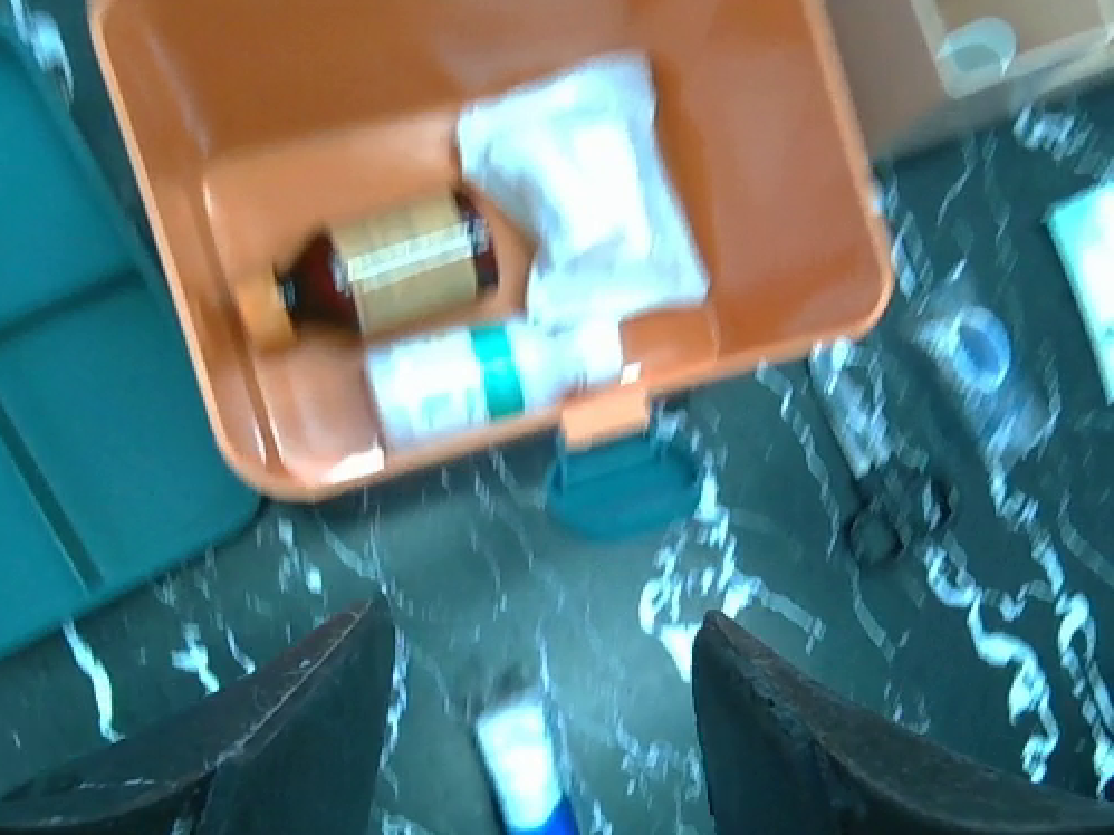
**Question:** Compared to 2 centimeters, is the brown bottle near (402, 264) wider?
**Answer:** yes

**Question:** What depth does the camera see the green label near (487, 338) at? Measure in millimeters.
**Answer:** 336 millimeters

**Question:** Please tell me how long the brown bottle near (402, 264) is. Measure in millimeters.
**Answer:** 97 millimeters

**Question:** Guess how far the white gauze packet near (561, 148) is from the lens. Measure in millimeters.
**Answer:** 358 millimeters

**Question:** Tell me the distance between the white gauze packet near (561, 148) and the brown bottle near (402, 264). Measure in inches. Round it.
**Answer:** 3 inches

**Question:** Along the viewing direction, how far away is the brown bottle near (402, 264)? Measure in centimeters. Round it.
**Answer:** 33 centimeters

